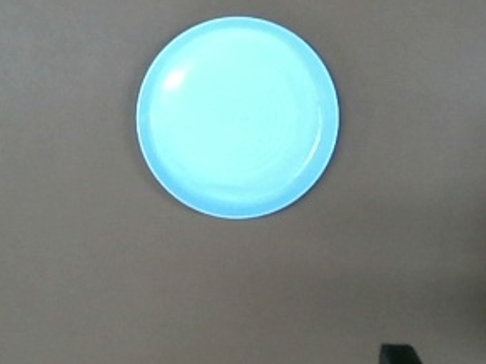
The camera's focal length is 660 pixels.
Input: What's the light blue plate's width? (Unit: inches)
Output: roughly 7.4 inches
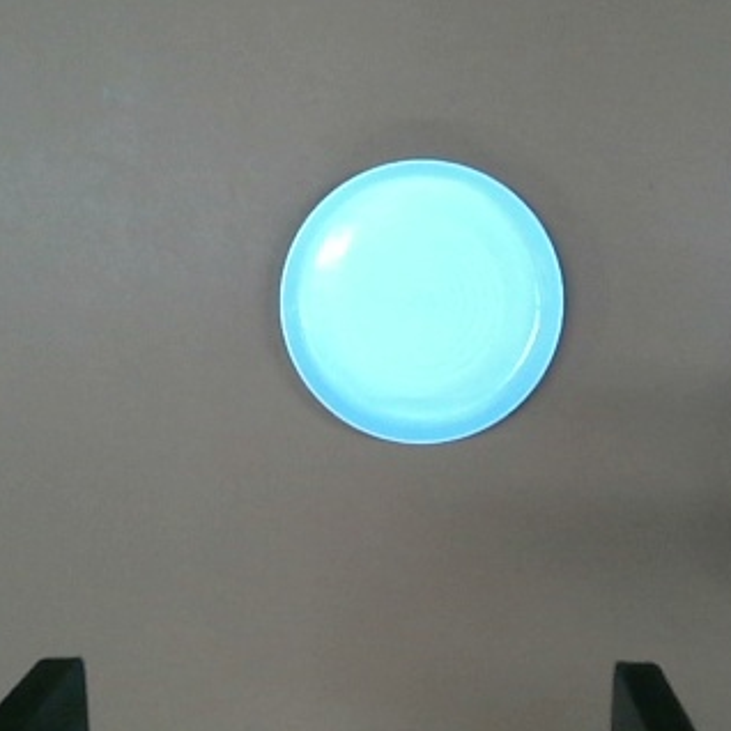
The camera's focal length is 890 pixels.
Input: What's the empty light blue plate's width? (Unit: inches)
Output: roughly 7.4 inches
